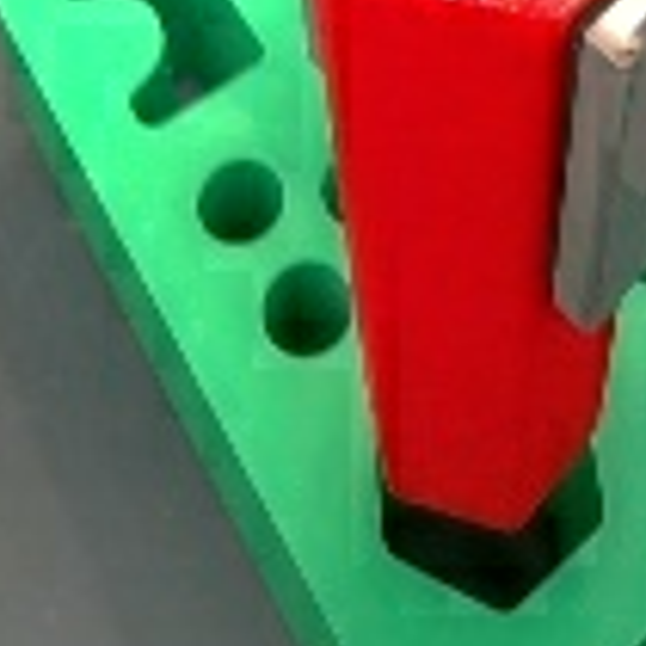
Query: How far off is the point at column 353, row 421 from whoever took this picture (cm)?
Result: It's about 21.8 cm away.
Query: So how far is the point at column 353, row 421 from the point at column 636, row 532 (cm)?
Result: I get 6.5 cm.
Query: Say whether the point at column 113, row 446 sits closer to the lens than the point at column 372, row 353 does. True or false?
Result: false
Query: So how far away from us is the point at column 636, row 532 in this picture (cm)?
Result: 20.1 cm or so.
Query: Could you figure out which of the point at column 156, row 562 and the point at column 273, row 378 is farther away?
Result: My answer is the point at column 156, row 562.
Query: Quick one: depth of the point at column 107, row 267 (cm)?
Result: 29.4 cm, roughly.
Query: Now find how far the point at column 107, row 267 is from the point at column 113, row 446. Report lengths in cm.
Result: Close to 4.1 cm.
